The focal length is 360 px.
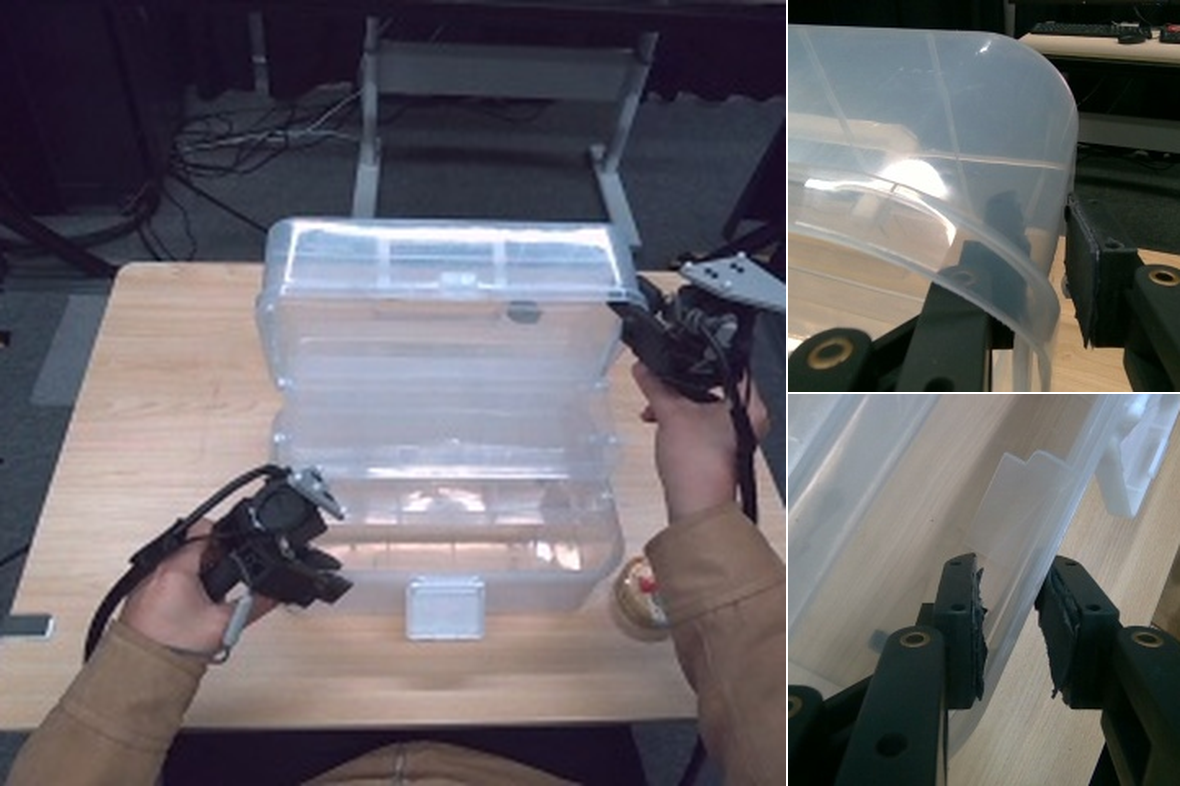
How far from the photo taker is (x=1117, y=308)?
0.225 feet

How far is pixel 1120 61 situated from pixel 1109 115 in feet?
2.09

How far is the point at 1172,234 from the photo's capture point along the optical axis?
4.783 feet

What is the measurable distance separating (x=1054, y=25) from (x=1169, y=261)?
1202 millimetres

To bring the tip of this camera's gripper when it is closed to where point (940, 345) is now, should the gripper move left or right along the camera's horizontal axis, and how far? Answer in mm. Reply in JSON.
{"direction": "left", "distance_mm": 24}

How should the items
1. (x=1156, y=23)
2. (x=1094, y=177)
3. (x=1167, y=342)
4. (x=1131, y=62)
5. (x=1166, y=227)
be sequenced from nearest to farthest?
1. (x=1167, y=342)
2. (x=1131, y=62)
3. (x=1156, y=23)
4. (x=1166, y=227)
5. (x=1094, y=177)

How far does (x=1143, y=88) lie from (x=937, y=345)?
1.82 m

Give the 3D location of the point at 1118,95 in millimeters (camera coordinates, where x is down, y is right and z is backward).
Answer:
(-490, 658, -1677)

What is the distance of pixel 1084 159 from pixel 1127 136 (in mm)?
455

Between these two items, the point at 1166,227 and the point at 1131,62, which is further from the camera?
the point at 1166,227

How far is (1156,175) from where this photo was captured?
1.85 meters

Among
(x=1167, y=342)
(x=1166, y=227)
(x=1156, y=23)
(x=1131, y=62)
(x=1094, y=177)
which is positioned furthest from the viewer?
(x=1094, y=177)

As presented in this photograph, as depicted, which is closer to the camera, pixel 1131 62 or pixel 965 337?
pixel 965 337

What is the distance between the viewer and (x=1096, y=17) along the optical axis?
1436 millimetres

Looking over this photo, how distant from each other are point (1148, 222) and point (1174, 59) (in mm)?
815

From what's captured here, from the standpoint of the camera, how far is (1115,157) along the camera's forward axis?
6.672 feet

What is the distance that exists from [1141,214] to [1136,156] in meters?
0.58

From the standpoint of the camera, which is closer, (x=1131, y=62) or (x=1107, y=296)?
(x=1107, y=296)

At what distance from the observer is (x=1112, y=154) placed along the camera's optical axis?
6.788 ft

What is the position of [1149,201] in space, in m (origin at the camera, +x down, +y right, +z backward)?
(0.028, 0.807, -1.662)

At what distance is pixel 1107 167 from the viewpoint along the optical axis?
1949 millimetres

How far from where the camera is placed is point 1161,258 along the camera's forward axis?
0.44 meters

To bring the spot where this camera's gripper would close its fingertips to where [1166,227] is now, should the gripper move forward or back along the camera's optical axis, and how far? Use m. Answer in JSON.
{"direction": "forward", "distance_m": 1.388}

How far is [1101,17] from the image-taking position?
142.7 centimetres

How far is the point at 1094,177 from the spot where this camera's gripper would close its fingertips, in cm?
186.8

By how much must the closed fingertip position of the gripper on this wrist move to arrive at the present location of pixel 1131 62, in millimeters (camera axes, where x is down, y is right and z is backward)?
(-385, 402, -862)

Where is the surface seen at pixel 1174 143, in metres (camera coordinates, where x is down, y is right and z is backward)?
(-0.239, 0.856, -1.525)
